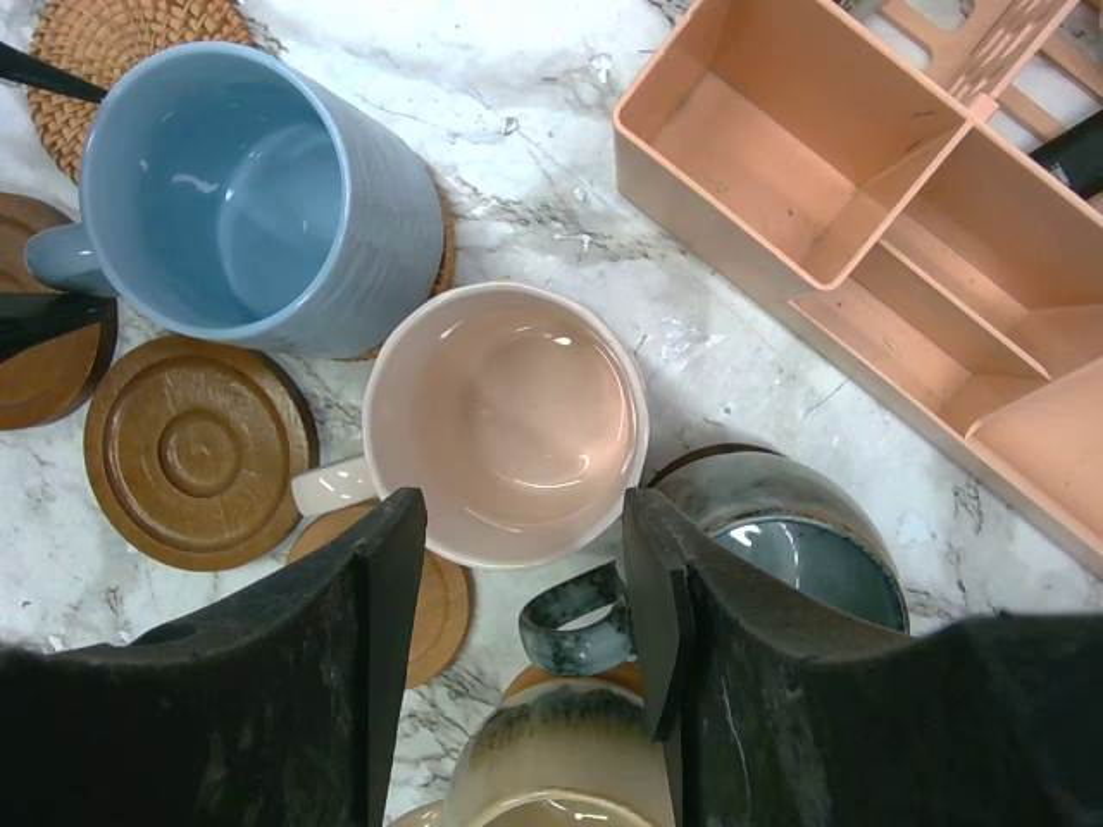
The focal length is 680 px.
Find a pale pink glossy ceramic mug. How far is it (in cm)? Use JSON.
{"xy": [507, 409], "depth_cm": 29.2}
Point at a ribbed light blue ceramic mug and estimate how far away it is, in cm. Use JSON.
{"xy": [262, 219], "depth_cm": 28.7}
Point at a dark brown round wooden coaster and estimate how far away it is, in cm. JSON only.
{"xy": [200, 435], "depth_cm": 30.9}
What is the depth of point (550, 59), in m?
0.283
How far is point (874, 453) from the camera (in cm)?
28.7
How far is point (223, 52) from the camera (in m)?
0.201
